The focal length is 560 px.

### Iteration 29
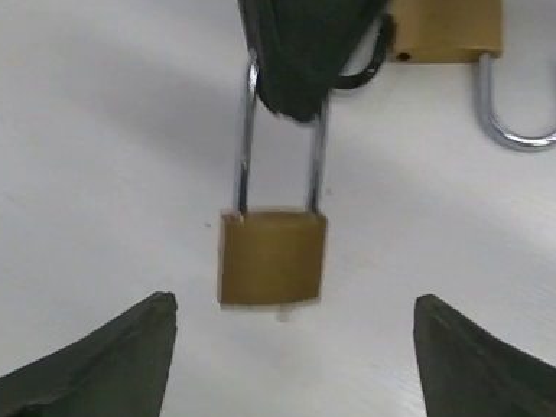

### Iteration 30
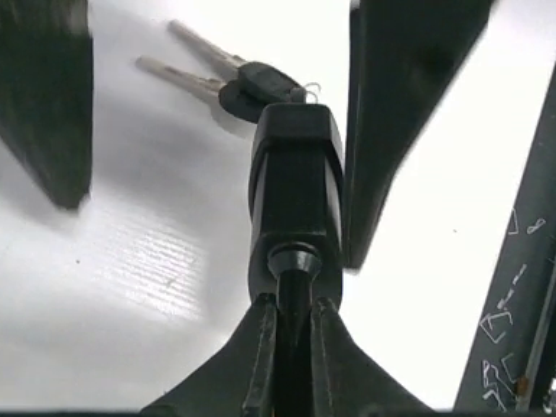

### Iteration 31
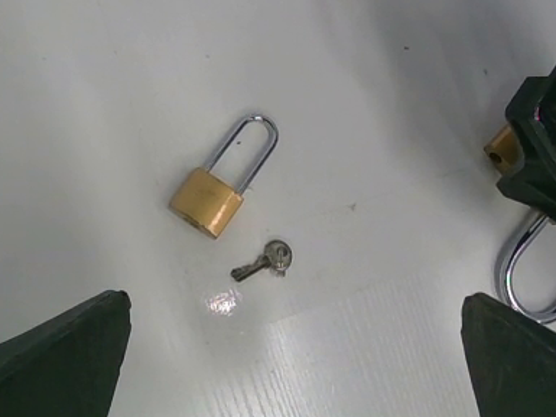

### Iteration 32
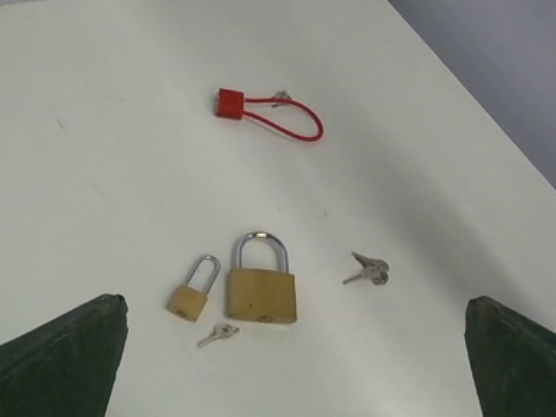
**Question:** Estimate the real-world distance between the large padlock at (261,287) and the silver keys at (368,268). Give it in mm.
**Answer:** 135 millimetres

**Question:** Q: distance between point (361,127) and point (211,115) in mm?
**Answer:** 201 millimetres

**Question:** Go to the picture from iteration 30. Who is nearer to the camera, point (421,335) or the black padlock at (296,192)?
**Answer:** the black padlock at (296,192)

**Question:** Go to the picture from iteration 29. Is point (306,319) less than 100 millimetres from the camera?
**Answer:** nope

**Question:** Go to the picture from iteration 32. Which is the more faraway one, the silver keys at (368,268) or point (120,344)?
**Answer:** the silver keys at (368,268)

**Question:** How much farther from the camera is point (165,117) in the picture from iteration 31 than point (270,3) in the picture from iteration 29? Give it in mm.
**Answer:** 178 millimetres

